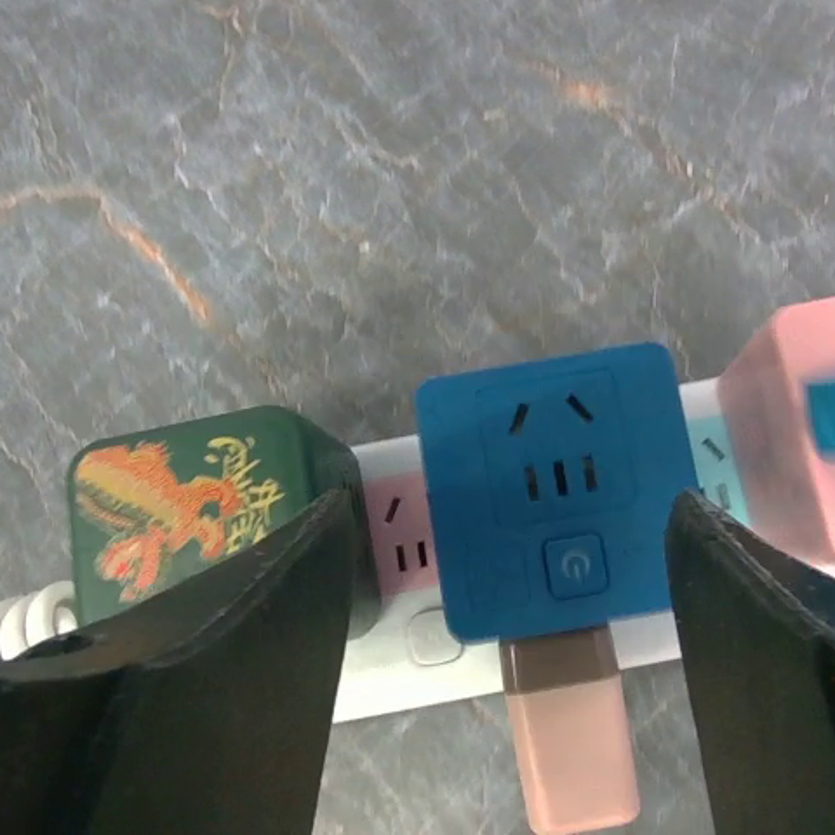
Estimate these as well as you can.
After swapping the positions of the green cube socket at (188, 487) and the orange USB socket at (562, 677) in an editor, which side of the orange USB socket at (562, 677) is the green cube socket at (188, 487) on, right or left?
right
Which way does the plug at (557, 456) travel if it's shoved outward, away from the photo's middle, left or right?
right
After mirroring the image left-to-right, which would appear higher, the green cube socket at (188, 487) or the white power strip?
the green cube socket
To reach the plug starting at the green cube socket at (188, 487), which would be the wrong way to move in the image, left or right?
left
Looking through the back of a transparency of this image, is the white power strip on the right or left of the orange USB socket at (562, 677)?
right
